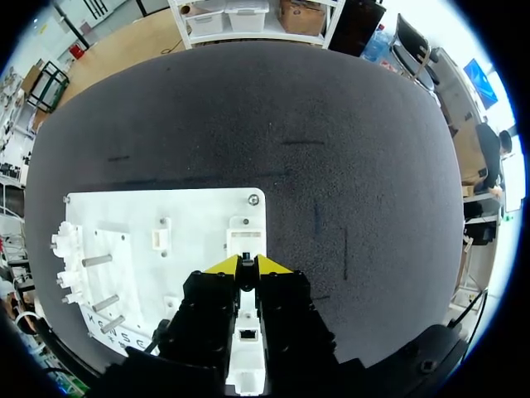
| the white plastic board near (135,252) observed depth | 14 centimeters. |
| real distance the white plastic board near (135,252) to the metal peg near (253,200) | 13 centimeters. |
